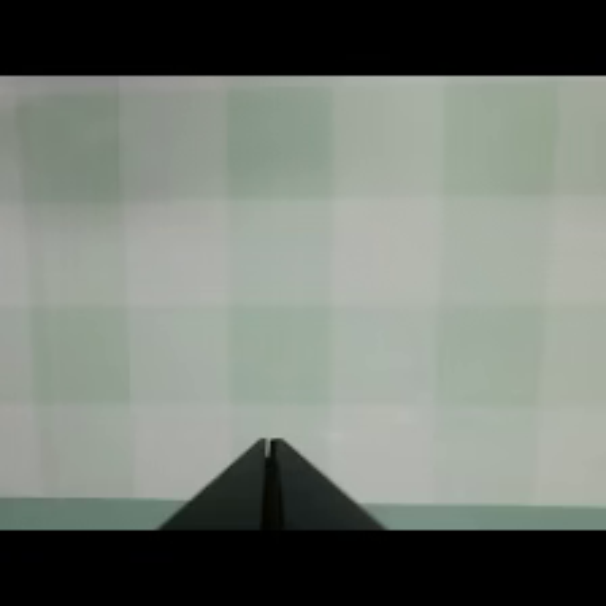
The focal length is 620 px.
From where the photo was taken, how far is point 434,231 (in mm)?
244

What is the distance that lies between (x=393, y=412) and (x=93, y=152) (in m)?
0.160

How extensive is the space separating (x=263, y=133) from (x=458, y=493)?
0.168 m

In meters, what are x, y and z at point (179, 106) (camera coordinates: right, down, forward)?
(-0.032, -0.089, 0.241)

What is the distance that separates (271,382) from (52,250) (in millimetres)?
105

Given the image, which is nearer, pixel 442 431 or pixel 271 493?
pixel 271 493

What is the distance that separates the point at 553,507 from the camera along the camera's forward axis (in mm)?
259

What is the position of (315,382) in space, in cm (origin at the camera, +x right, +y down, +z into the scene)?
(2.2, 1.9, 25.7)

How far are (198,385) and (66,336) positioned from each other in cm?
5.9

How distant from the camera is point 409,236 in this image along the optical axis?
0.804 ft

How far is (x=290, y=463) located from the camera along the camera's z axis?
17.2 cm

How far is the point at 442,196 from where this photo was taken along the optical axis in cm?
24.2

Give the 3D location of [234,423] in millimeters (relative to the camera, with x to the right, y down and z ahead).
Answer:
(-12, 37, 261)

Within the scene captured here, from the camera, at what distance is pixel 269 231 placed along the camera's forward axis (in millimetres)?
248

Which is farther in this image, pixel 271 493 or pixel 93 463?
pixel 93 463

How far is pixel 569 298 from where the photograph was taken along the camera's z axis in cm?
24.5

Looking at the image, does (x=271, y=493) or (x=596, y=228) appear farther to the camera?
(x=596, y=228)

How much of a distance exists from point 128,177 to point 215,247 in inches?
1.73

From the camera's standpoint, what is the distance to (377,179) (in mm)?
242

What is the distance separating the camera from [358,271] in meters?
0.249

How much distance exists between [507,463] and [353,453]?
63 mm
